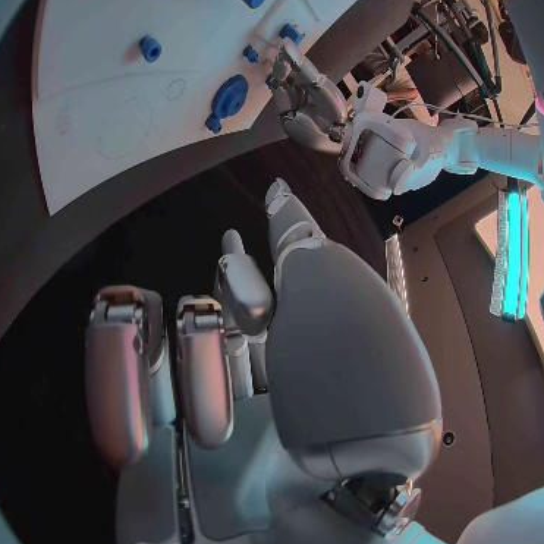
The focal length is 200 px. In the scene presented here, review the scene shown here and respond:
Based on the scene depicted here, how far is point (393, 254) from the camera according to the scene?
2281 millimetres

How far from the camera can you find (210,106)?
237 mm

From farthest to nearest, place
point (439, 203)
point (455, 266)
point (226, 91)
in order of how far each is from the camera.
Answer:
1. point (439, 203)
2. point (455, 266)
3. point (226, 91)

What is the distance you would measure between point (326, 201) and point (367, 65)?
3.352 ft

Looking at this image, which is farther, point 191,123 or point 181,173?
point 181,173

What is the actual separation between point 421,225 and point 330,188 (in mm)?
1494

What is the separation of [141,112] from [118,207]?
0.146 metres

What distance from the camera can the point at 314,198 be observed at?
1.474 meters

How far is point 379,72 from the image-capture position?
3.699ft

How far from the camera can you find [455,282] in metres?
1.344

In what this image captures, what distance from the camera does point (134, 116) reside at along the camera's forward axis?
146mm

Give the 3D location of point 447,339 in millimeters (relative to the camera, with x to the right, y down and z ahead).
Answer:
(1370, 421, 1139)

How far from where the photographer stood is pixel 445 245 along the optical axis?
5.459 ft

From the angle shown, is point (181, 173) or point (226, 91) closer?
point (226, 91)

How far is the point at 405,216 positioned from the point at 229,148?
2754mm

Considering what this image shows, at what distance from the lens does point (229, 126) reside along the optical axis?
329 mm

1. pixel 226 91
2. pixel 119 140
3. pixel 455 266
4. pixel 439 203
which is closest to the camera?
pixel 119 140

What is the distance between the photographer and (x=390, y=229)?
247.5cm

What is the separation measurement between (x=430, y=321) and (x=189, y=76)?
1.947 metres

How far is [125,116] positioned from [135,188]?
13.4 cm

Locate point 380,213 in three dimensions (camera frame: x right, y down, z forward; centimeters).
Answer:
(150.0, -66.1, 246.1)

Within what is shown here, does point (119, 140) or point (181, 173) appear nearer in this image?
point (119, 140)

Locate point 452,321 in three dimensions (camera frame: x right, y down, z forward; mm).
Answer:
(1466, 323, 1186)
